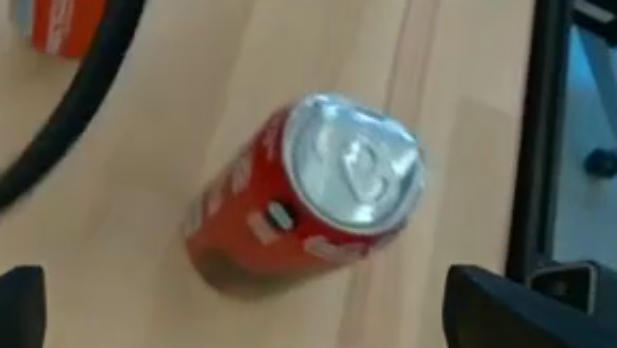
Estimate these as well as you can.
Query: Not the pixel distance, the real one: how far is the spot at column 447, row 167 from the spot at column 156, row 208?
Result: Roughly 18.4 centimetres.
Query: Not the pixel distance, the real one: how far is the spot at column 291, row 214 from the spot at column 515, row 340?
Result: Roughly 16.5 centimetres.
Query: Not the pixel distance, the real one: how far is the spot at column 246, row 178 from the spot at column 3, row 287?
Result: Roughly 18.2 centimetres.
Query: Verify: the spot at column 291, row 214 has smaller depth from the camera than the spot at column 498, row 105.
Result: Yes.
Query: How much distance separates the camera from the spot at column 3, row 287?
Result: Roughly 9.0 centimetres.
Query: Say the depth of the spot at column 156, row 208.
Result: Roughly 35.3 centimetres.
